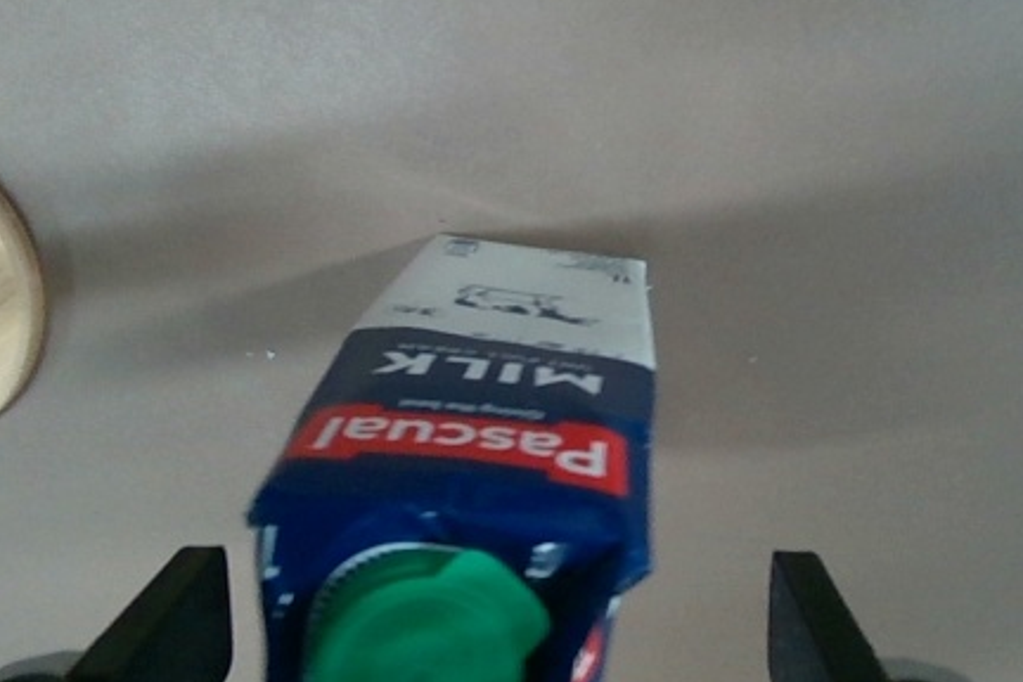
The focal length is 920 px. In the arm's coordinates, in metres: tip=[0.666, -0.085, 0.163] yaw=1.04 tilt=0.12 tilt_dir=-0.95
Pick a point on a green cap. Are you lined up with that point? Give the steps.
Green cap: at (422, 664)
Spot straight below the gripper: (499, 605)
Offset right in the image ≈ -0.007 m
Offset up in the image ≈ 0.011 m (as if seen from straight overhead; perspective puts the point's pixel below the landing spot)
Image right, in the arm's axes = (cos(yaw), sin(yaw)) = (cos(1.04), sin(1.04)) = (0.506, 0.862)
Image up, in the arm's axes = (-sin(yaw), cos(yaw)) = (-0.862, 0.506)
Move = offset right × image right + offset up × image up = -0.007 × (0.506, 0.862) + 0.011 × (-0.862, 0.506) = (-0.013, 0.000) m
Goal = tip + move = (0.666, -0.085) + (-0.013, 0.000) = (0.653, -0.085) m
Length of the move = √((-0.013)² + 0.000²) = 0.013 m
Lined up (within 0.02 m)? 0.013 < 0.02, so yes
